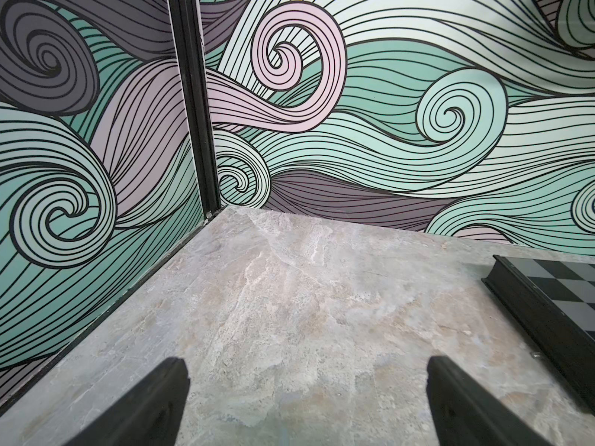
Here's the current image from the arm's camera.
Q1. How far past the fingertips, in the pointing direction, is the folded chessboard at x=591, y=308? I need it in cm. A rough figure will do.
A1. 14

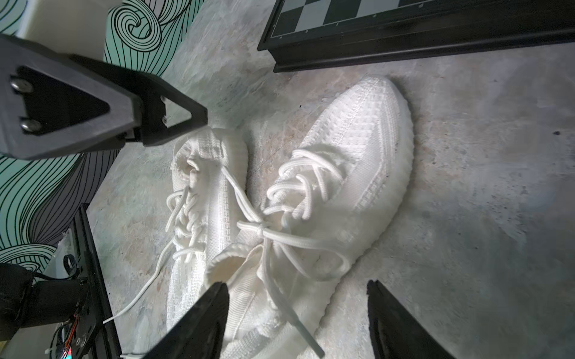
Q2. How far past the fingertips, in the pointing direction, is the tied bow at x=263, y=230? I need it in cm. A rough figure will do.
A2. 4

